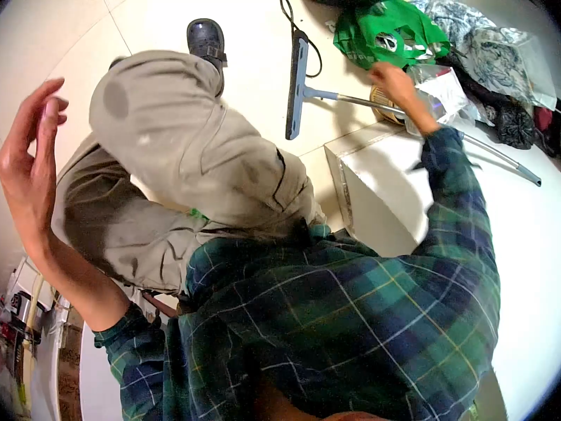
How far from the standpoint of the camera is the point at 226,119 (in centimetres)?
20.4

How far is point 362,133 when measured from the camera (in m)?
0.750

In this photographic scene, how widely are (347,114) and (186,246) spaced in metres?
0.708

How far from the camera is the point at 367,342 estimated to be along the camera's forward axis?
0.154 m

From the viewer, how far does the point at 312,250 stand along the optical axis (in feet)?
0.945

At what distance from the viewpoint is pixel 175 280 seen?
35.5 centimetres

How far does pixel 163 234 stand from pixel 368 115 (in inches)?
31.80

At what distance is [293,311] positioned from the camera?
19.7 cm

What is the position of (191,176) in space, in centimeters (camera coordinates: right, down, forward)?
(-8.4, -3.3, 19.2)

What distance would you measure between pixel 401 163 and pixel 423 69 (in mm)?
322

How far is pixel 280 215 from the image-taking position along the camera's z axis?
0.319m

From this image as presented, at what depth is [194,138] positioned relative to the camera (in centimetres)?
17.8

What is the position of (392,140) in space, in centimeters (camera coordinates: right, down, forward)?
(41.5, -25.4, 68.7)

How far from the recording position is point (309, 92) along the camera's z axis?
1.898 ft

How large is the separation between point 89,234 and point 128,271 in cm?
8.1

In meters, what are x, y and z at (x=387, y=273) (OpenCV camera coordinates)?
(0.113, 0.066, 0.200)
